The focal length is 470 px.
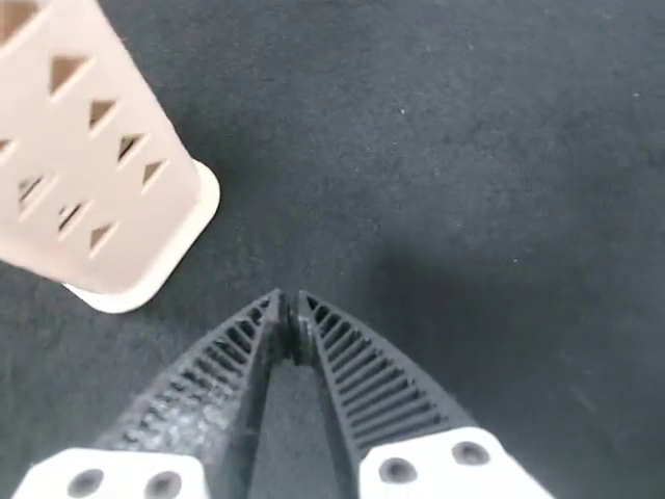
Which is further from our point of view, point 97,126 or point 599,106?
point 599,106

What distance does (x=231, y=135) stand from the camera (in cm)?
20.4

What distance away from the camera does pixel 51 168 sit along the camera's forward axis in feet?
0.382

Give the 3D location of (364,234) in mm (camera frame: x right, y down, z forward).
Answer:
(15, -3, 185)

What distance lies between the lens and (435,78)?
8.13 inches

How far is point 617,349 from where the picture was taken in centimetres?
16.5

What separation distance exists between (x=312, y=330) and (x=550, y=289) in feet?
0.334

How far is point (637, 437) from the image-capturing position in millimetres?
155

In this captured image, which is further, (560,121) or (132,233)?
(560,121)

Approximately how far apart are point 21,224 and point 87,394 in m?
0.082

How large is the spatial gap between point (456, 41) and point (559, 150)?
0.067 m

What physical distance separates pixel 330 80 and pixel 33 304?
153 millimetres

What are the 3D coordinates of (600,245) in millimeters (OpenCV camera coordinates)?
(103, 1, 177)

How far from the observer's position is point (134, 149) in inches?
5.45

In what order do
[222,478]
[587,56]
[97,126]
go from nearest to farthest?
1. [222,478]
2. [97,126]
3. [587,56]

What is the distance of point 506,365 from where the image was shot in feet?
0.542

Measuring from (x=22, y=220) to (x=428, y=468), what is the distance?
108 mm

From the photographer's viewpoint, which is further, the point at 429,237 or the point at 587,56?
the point at 587,56

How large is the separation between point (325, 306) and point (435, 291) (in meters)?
0.065

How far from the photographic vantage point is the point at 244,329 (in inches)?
4.69

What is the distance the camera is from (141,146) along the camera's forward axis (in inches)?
5.52

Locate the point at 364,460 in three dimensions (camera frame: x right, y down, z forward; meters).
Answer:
(0.006, 0.036, 0.079)

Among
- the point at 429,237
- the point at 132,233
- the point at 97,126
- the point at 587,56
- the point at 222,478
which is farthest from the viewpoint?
the point at 587,56
